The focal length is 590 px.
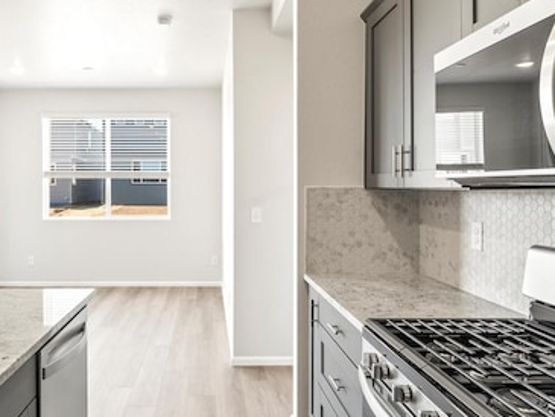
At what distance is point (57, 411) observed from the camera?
1940 millimetres

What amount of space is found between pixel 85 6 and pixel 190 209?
3.89m

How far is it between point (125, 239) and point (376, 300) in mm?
5791

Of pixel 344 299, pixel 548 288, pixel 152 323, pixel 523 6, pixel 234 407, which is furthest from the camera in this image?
pixel 152 323

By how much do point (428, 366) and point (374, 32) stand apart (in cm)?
200

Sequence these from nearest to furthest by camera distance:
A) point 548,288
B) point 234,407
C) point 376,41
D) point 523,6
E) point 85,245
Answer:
1. point 523,6
2. point 548,288
3. point 376,41
4. point 234,407
5. point 85,245

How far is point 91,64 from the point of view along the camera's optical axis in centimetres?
610

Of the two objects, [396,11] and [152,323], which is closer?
[396,11]

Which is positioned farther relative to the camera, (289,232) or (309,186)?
(289,232)

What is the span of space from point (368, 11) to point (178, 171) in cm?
503

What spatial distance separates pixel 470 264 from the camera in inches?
105

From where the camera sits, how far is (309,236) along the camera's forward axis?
3107 millimetres

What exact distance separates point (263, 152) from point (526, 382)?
3166mm

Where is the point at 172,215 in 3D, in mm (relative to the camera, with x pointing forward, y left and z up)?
(7709, 1397, -90)

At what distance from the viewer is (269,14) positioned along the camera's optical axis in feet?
14.1

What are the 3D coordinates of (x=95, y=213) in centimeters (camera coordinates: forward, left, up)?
(768, 245, -7)

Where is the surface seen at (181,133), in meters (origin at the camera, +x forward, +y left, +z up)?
(7.68, 1.27, 0.99)

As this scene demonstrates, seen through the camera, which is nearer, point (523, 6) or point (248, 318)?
point (523, 6)

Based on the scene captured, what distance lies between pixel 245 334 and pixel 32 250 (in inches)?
173

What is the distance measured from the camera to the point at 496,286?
244 centimetres

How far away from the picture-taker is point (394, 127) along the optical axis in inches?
106

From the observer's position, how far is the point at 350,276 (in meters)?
3.06

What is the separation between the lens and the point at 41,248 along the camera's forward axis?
754cm
